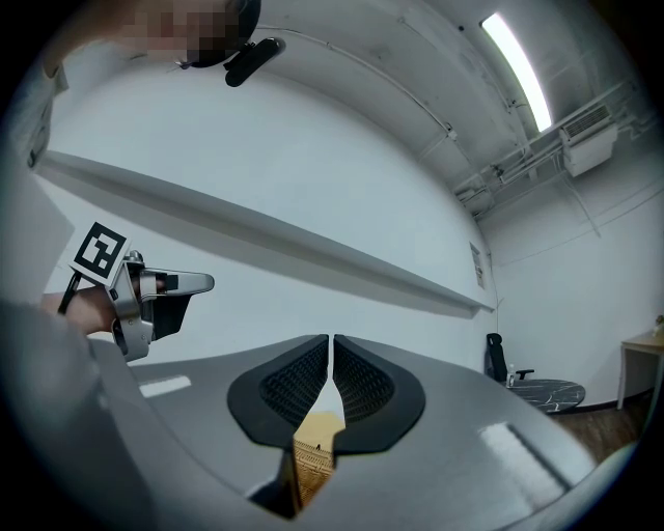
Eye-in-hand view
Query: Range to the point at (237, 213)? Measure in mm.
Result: 529 millimetres
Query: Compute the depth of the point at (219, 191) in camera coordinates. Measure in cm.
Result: 46.3 centimetres
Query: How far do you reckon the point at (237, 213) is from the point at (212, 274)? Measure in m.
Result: 0.258 metres
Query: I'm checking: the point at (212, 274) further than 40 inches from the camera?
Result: no
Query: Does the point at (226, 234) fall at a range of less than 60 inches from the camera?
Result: yes
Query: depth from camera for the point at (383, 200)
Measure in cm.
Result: 88.7 centimetres
